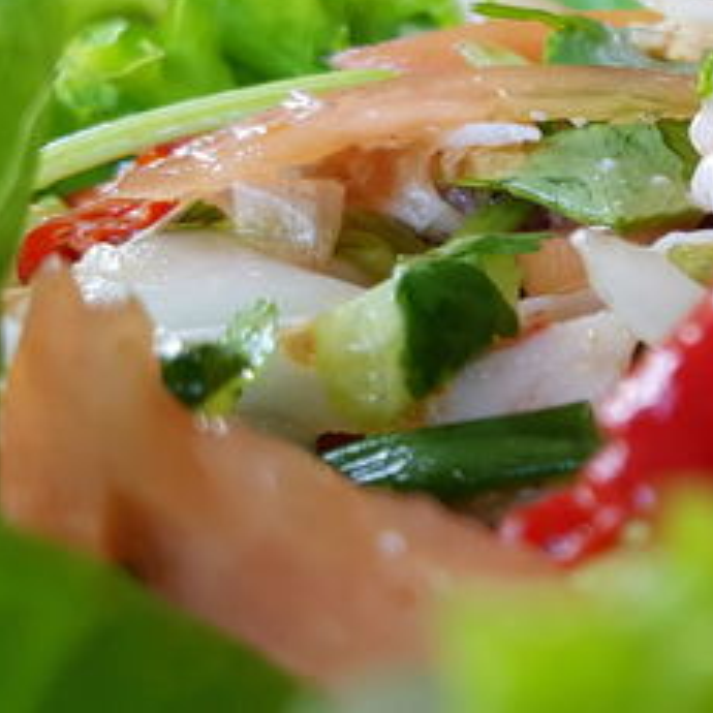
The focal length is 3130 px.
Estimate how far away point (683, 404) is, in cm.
23.9
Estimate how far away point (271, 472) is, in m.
0.252
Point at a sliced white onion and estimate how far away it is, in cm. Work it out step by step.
Pixel: (212, 302)
Edges: (103, 246), (342, 420)
Size in the image = √((342 - 103)² + (420 - 246)²) = 296 px
Actual size ≈ 2.9 cm
Depth = focal length × actual size / size in the image = 3130 × 2.9 / 296 = 30.7 cm
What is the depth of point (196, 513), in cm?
24.7
